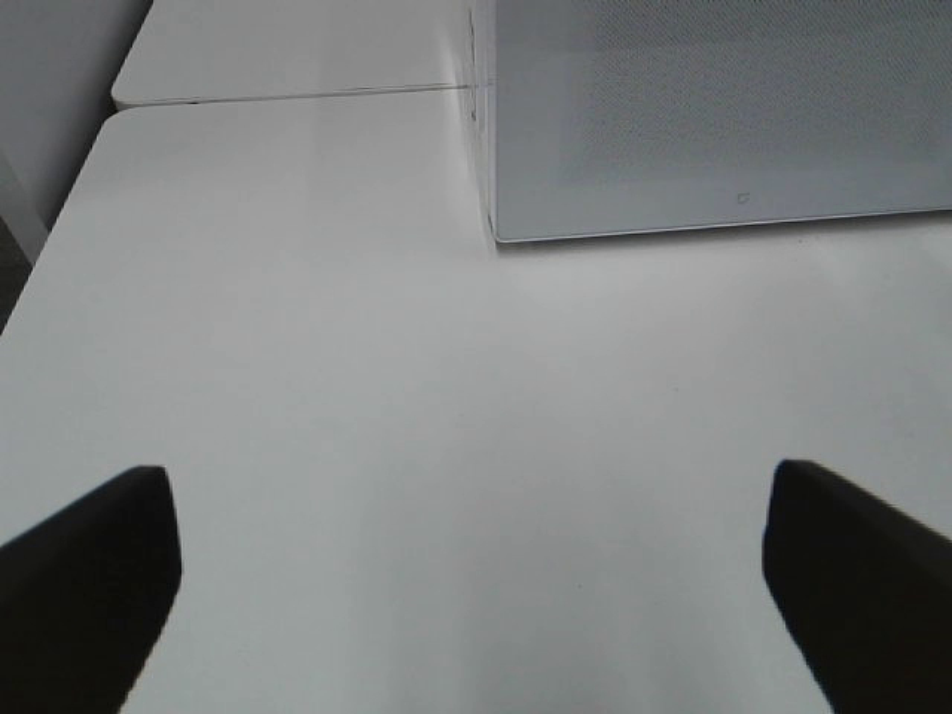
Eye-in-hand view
<question>In the left-right direction, how far is the microwave seen at (629, 115) from the fingers?
1. left by 10.1 cm
2. right by 10.1 cm</question>
<answer>2. right by 10.1 cm</answer>
<question>In the gripper frame, how far must I translate up or down so I'm aligned with the microwave seen at (629, 115)?
1. up by 3.2 cm
2. down by 3.2 cm</question>
<answer>1. up by 3.2 cm</answer>
<question>What is the depth gap between the gripper fingertips and the microwave seen at (629, 115), along the approach direction only?
1. 36.3 cm
2. 20.4 cm
3. 64.7 cm</question>
<answer>1. 36.3 cm</answer>
